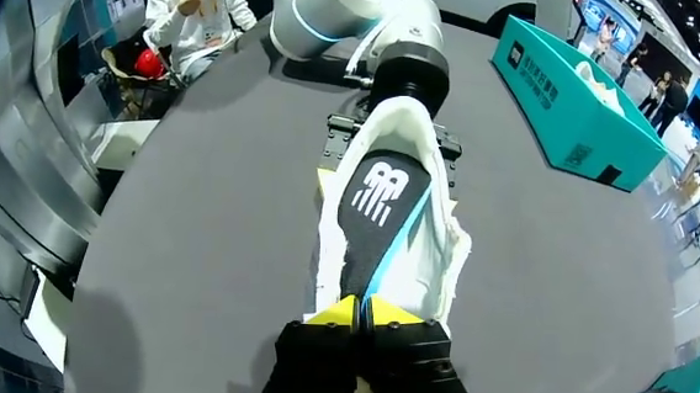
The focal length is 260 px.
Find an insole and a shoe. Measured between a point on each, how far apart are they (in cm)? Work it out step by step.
Insole: pixel (388, 189), depth ≈ 16.3 cm
Shoe: pixel (375, 232), depth ≈ 15.3 cm
Difference across the image ≈ 2.7 cm
Depth difference = 16.3 − 15.3 = 1.0 cm
Straight-line distance = √(difference across the image² + depth difference²) = √(2.7² + 1.0²) = 2.9 cm
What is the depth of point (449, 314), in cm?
20.2
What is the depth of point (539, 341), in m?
0.187
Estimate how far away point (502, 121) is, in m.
0.373
